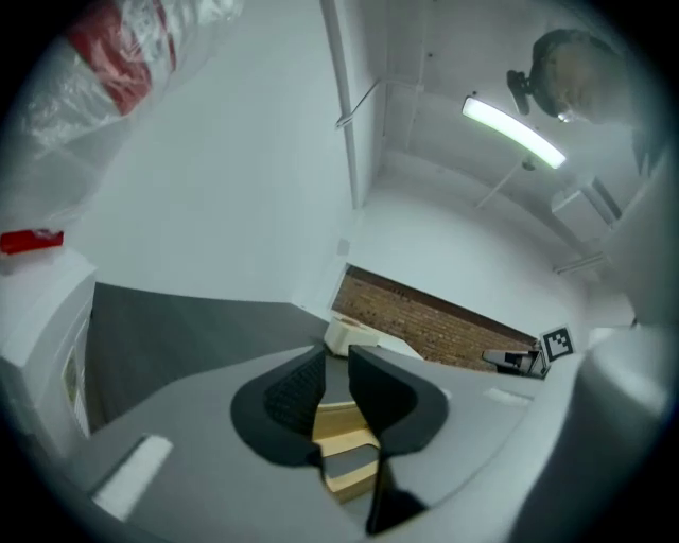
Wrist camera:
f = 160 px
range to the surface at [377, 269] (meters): 2.0
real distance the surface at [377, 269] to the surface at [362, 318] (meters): 0.7
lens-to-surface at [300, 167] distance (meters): 0.8
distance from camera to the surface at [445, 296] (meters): 1.8
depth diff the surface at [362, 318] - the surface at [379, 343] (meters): 0.9
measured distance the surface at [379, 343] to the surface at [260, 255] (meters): 1.0
